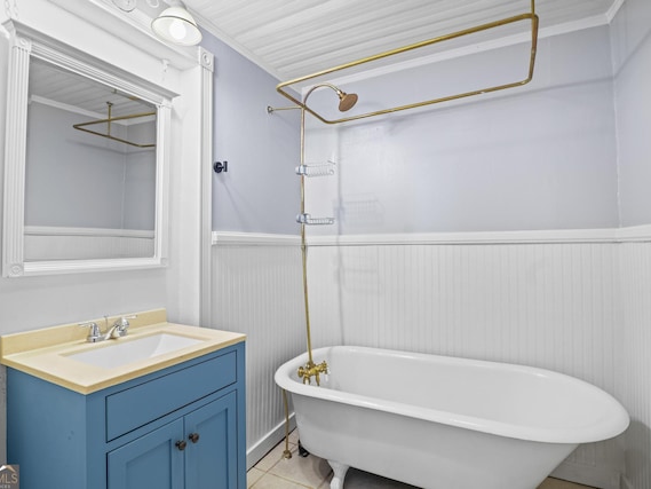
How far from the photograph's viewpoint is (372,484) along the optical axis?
190 cm

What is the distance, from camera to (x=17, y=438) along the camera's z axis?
3.73 ft

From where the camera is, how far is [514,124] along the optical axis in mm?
2177

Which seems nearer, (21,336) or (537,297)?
(21,336)

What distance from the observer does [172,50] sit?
5.64 feet

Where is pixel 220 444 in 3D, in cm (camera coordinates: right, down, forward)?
(-41, 78, 140)

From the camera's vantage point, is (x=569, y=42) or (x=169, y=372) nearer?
(x=169, y=372)

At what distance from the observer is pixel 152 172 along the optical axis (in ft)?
5.74

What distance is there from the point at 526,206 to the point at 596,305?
63 cm

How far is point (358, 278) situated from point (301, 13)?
1.63m

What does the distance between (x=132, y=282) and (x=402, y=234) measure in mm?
1618

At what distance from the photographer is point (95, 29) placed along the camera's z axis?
148 cm

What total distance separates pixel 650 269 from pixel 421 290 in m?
1.09

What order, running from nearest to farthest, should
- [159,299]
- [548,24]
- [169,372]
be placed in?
1. [169,372]
2. [159,299]
3. [548,24]

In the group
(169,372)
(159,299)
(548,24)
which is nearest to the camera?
(169,372)

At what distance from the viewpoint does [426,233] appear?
237 cm

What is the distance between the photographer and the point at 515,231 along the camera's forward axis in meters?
2.14

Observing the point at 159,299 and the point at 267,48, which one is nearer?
the point at 159,299

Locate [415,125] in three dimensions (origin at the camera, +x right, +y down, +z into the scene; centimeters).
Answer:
(59, -78, 241)

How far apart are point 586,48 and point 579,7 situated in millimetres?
217

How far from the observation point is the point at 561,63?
208 centimetres

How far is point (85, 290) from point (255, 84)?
1553mm

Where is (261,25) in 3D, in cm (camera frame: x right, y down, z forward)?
(-35, -119, 197)
